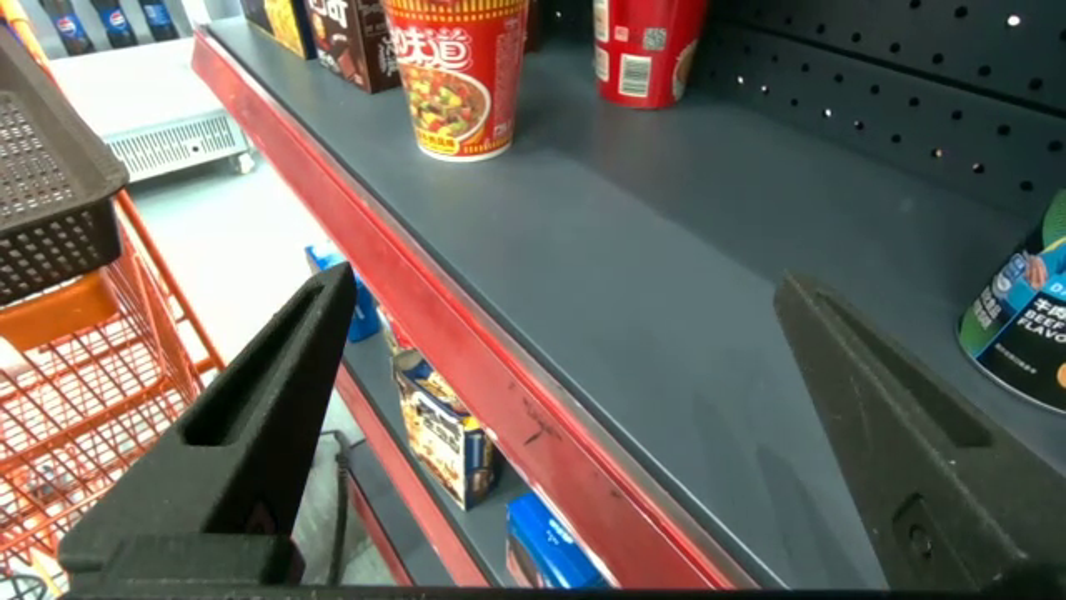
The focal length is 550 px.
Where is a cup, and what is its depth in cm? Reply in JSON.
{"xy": [453, 75], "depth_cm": 34.9}
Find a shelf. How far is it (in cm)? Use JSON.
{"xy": [668, 285], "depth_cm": 29.5}
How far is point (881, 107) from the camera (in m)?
0.387
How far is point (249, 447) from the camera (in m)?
0.075
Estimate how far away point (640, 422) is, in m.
0.235
